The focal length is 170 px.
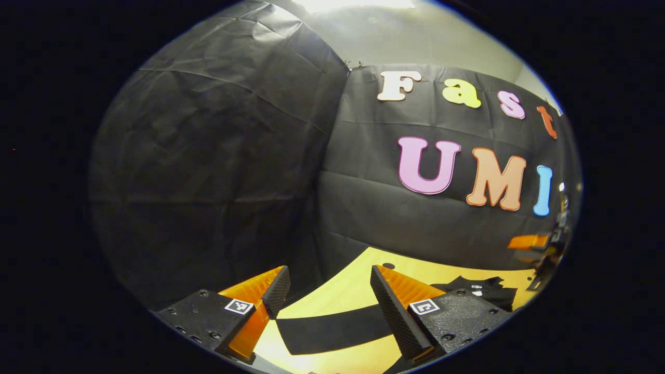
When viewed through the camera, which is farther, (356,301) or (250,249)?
(250,249)

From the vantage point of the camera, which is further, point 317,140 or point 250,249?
point 317,140

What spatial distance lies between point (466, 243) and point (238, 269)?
953 millimetres

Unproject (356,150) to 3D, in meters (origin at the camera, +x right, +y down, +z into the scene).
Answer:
(0.141, -0.246, 0.910)

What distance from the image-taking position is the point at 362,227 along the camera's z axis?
0.841 metres

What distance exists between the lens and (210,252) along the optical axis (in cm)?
34.7

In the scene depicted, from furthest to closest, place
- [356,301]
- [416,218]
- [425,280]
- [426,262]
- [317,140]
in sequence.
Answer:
[317,140], [416,218], [426,262], [425,280], [356,301]

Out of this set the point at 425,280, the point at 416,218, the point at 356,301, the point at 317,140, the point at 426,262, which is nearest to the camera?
the point at 356,301

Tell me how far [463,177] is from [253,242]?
3.030 ft

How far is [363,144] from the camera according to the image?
2.948 ft

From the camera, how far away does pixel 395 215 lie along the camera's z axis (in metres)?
0.744

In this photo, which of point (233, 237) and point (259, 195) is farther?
point (259, 195)

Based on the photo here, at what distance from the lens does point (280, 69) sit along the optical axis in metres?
0.456

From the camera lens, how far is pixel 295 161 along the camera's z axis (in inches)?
27.42

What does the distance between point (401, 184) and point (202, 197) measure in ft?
2.602

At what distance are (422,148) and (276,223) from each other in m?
0.779

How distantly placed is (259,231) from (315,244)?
545mm

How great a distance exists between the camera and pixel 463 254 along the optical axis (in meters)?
0.532

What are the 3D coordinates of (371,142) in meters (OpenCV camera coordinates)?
(0.220, -0.295, 0.874)

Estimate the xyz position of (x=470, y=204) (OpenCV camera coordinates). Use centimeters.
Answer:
(62.4, 8.2, 54.1)

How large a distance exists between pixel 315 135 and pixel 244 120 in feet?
1.425

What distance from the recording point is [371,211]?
811 mm

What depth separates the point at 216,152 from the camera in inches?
13.76
